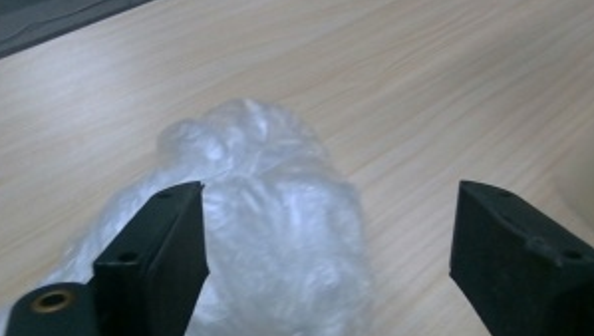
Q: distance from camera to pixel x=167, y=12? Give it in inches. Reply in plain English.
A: The camera is separated from pixel x=167, y=12 by 13.8 in.
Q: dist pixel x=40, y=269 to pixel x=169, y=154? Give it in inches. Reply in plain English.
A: Going straight from pixel x=40, y=269 to pixel x=169, y=154 covers 3.7 in.
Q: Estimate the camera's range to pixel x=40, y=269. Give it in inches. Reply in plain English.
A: In camera coordinates, pixel x=40, y=269 has a depth of 8.5 in.
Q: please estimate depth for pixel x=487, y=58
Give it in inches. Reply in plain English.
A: In this image, the depth of pixel x=487, y=58 is roughly 12.4 in.
